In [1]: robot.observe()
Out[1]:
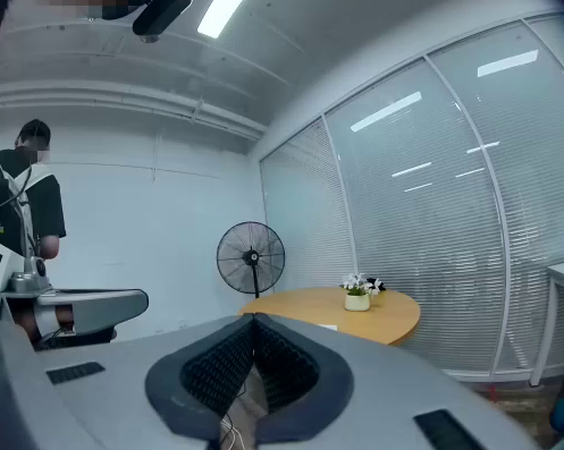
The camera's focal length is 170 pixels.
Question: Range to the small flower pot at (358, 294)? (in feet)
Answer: 2.6 feet

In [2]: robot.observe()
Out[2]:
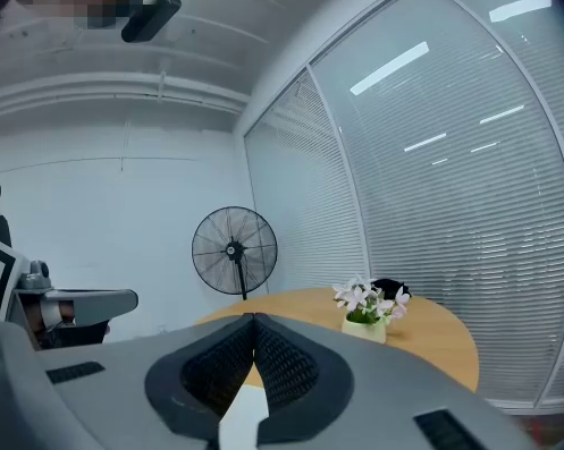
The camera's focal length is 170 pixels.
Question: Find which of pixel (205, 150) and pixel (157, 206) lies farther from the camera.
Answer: pixel (205, 150)

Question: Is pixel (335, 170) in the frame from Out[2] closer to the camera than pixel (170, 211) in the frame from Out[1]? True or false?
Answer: true

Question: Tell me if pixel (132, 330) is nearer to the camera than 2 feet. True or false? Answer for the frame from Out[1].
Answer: false

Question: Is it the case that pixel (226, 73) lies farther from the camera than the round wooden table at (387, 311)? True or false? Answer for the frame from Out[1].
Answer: true

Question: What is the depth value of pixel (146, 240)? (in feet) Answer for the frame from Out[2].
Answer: 4.3 feet

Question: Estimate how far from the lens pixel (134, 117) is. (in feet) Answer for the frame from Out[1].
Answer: 4.8 feet

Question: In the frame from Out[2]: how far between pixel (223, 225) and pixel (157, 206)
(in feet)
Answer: 2.4 feet

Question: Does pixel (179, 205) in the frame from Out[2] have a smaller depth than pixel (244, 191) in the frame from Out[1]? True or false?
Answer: true

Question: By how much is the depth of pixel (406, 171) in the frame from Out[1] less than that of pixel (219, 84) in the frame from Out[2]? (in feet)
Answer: 1.8 feet

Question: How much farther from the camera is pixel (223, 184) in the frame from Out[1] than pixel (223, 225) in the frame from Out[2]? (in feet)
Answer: 2.2 feet

